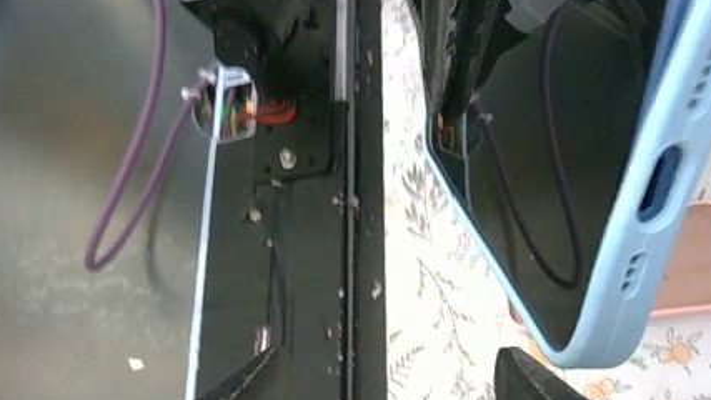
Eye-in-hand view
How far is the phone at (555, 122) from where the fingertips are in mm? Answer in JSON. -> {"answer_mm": 64}
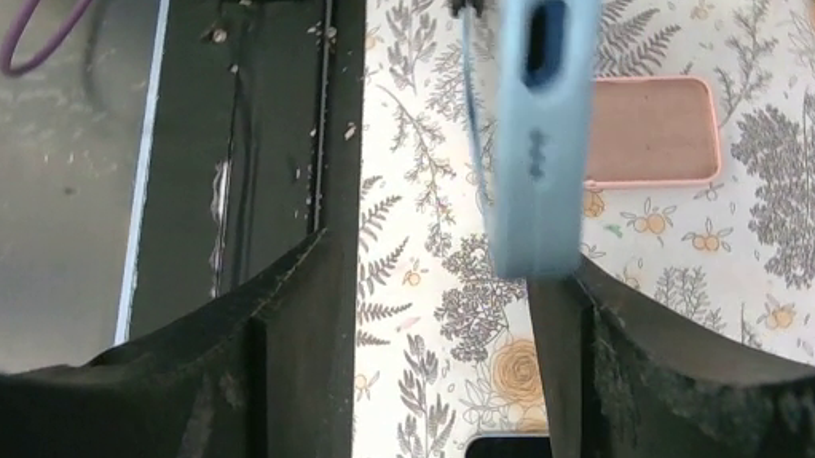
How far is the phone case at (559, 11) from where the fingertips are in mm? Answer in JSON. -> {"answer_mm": 85}
